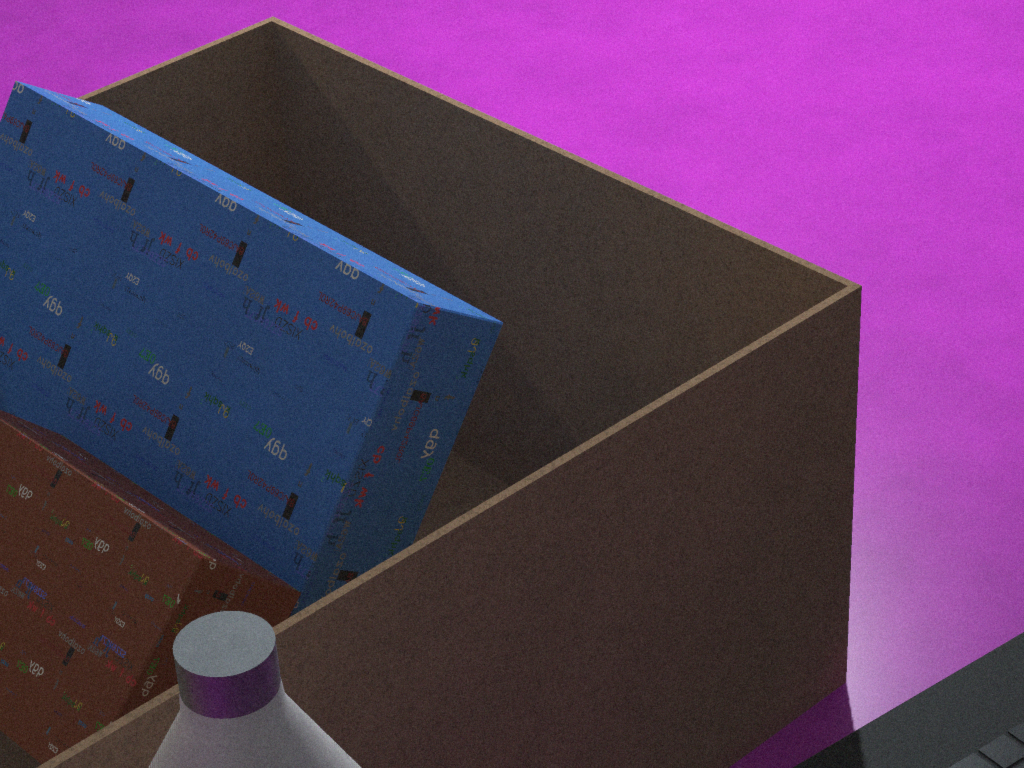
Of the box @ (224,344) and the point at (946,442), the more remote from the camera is the point at (946,442).
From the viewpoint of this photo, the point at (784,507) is 1.06 m away.
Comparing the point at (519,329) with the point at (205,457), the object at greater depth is the point at (519,329).
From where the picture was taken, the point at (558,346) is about 1.21 m away.
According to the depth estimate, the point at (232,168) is 1.30 m from the camera.
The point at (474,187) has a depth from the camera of 1.20 m.
